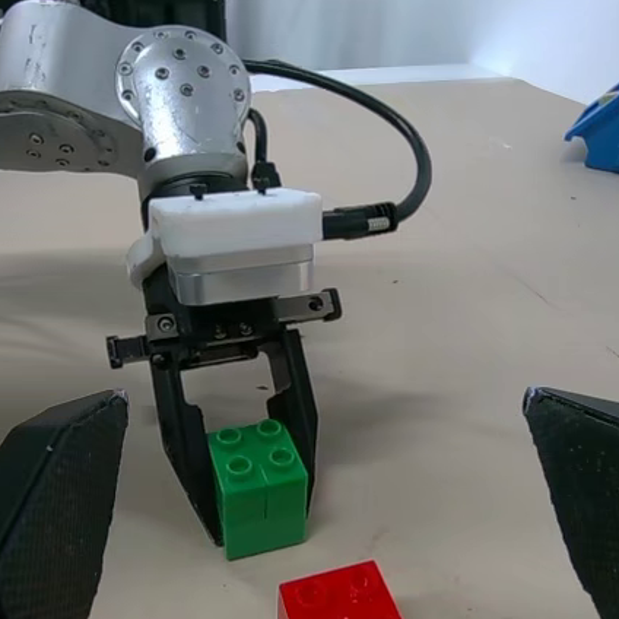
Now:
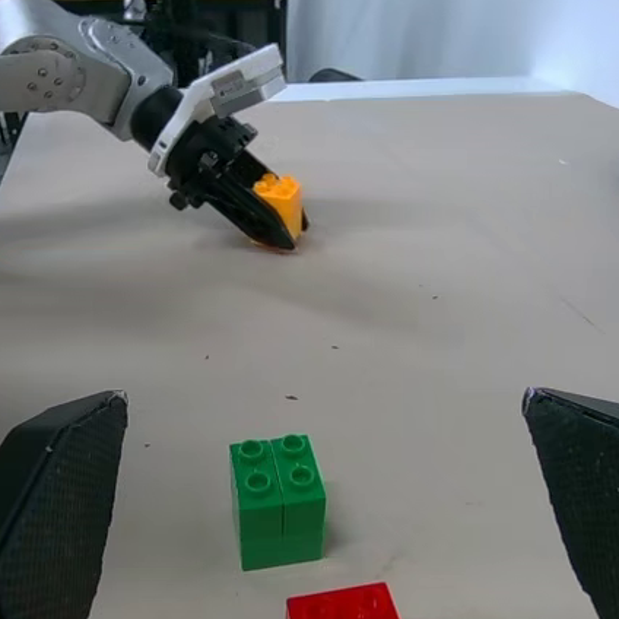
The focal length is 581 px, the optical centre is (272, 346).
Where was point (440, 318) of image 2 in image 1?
[401, 301]
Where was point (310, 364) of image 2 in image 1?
hidden
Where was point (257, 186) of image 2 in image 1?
moved
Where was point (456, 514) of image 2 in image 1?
[433, 489]
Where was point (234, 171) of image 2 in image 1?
moved
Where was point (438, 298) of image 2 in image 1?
[398, 282]
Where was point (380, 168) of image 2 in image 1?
[331, 158]
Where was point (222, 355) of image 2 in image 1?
hidden
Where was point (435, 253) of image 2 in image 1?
[392, 238]
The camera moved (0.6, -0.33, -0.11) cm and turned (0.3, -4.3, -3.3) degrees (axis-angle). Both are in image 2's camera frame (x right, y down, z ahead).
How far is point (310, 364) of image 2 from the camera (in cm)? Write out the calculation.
In image 1: hidden, so can't triangulate
Depth by eye ≈ 30.7 cm
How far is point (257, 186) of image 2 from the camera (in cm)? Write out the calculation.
In image 1: it moved, so can't triangulate
Depth by eye ≈ 40.1 cm
